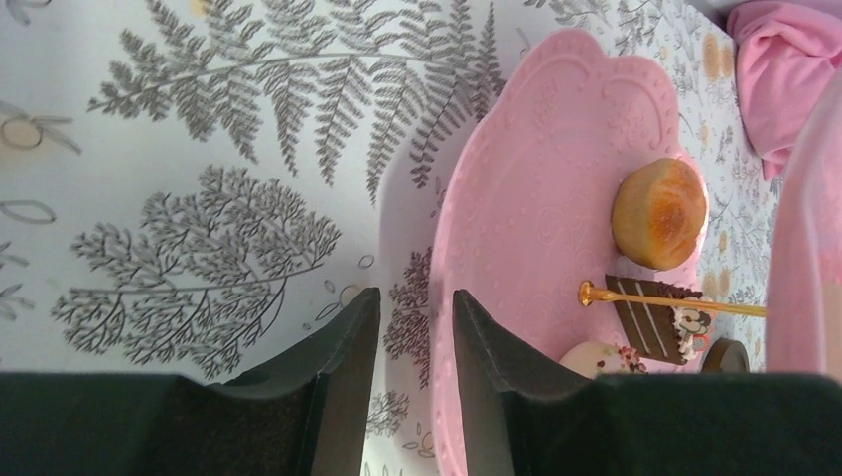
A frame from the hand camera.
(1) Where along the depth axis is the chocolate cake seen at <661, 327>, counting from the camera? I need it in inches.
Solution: 9.3 in
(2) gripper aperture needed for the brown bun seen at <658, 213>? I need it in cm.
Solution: 4.8 cm
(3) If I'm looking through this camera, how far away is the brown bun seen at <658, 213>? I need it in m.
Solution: 0.222 m
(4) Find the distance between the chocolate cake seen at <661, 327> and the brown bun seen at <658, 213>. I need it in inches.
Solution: 2.5 in
